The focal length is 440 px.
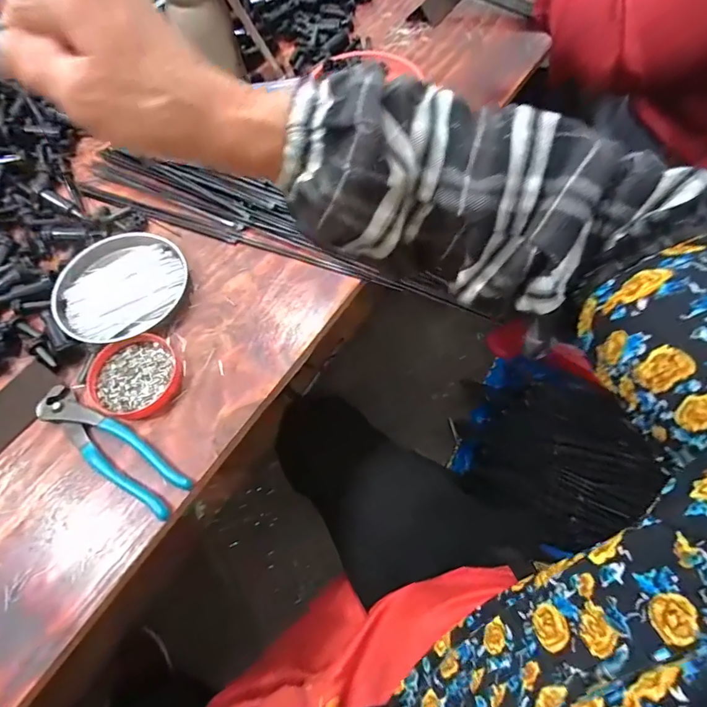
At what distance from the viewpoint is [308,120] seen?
210 millimetres

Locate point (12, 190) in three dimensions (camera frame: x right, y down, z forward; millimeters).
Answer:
(-416, -198, 535)

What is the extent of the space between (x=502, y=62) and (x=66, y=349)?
0.661 metres

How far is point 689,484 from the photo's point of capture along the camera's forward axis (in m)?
0.172

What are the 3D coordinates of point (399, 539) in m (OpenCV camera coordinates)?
(0.059, 0.241, 0.568)

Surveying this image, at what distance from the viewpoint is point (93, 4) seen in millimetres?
182

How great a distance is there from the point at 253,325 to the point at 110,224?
22.2 cm

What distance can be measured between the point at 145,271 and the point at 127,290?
0.027 metres

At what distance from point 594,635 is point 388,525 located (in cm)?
40.0

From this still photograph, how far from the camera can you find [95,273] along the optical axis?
1.598ft

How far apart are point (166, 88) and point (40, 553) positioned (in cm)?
36.8

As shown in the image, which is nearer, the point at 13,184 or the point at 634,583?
the point at 634,583

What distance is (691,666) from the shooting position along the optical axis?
145mm

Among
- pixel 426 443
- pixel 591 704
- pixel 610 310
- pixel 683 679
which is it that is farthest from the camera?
pixel 426 443

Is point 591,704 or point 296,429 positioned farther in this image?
point 296,429

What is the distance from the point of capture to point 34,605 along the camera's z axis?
342mm

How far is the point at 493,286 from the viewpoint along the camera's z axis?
24.4cm

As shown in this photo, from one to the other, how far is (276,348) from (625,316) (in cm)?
29.9

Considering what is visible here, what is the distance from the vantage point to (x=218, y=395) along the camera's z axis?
1.341 ft

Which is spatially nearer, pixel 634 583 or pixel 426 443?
pixel 634 583

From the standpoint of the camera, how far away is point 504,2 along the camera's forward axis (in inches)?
26.73

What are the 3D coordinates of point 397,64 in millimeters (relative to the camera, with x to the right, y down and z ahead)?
(63, -410, 621)

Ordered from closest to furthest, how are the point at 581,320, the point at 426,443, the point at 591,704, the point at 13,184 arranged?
the point at 591,704, the point at 581,320, the point at 13,184, the point at 426,443
